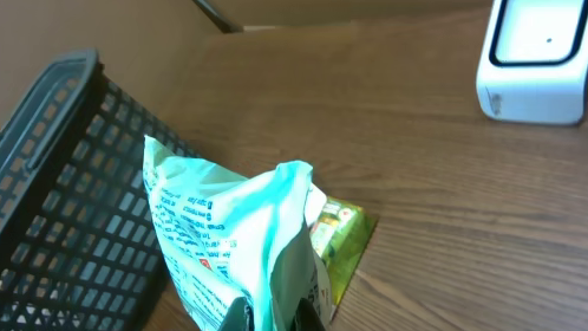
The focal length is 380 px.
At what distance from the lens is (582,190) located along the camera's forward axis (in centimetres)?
35.0

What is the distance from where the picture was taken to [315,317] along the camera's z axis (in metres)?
0.081

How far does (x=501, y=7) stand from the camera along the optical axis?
39.3 centimetres

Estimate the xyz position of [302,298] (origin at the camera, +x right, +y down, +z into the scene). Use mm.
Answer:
(2, 32, 92)

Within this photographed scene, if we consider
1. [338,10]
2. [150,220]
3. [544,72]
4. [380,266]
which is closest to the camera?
[544,72]

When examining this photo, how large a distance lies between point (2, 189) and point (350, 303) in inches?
23.80

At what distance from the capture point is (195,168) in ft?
0.440

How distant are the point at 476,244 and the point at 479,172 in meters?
0.079

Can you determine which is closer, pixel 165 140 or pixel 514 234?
pixel 514 234

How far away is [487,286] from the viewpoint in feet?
1.170

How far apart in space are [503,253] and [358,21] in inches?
17.16

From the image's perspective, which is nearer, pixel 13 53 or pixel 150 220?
pixel 150 220

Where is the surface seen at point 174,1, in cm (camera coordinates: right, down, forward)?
(-29.3, -39.8, 93.1)

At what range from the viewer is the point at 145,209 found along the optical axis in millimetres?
562

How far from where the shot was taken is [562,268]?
1.086ft

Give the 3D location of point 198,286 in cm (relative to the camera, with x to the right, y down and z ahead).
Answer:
(-3.0, 3.8, 11.6)

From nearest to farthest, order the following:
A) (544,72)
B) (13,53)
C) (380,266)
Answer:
(544,72), (380,266), (13,53)

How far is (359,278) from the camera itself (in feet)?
1.417

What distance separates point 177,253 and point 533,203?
359 millimetres

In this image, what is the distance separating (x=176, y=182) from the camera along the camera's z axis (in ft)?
0.423

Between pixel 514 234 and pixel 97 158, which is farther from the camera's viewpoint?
pixel 97 158

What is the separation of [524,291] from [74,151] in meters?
0.511

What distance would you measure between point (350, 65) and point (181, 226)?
1.757 ft
